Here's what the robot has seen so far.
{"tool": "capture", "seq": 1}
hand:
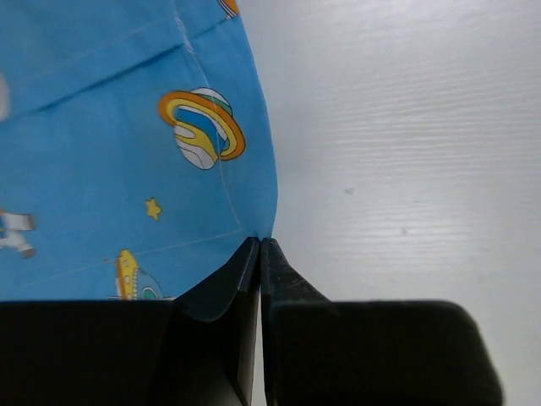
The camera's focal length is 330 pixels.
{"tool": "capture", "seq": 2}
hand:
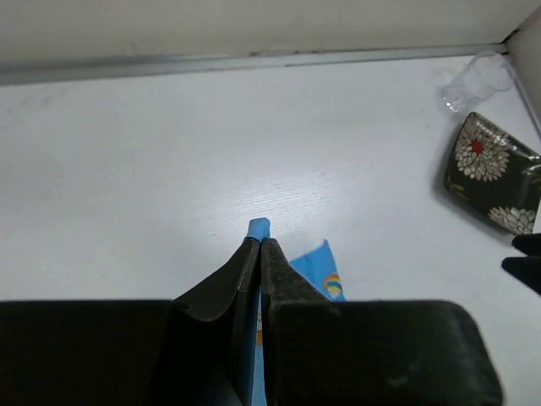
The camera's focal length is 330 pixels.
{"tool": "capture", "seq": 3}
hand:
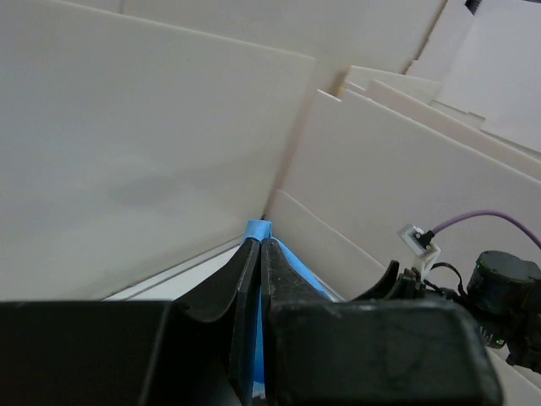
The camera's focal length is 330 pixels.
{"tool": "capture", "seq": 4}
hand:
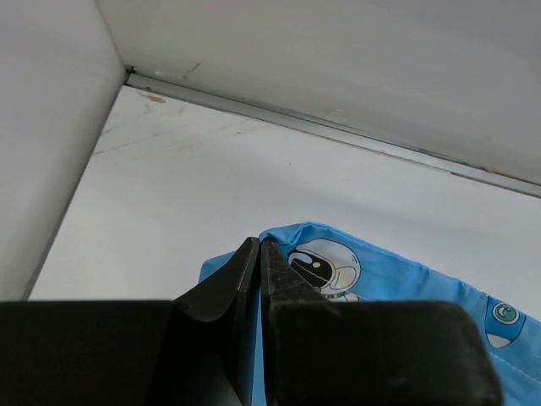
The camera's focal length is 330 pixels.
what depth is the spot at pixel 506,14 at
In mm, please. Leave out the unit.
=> 331
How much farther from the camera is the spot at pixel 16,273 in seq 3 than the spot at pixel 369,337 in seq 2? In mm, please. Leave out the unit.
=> 489
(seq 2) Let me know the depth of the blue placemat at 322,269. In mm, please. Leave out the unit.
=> 493
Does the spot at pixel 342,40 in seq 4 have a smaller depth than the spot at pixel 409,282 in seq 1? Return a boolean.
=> False
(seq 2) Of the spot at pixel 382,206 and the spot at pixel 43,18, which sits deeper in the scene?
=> spot at pixel 382,206
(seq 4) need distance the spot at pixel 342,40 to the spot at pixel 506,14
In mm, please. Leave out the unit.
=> 166
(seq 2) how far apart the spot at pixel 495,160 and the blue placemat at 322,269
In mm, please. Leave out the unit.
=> 413
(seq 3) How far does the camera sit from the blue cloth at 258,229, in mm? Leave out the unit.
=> 153
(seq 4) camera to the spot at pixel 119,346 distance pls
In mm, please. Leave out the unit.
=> 31
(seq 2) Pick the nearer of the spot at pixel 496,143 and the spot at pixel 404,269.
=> spot at pixel 404,269
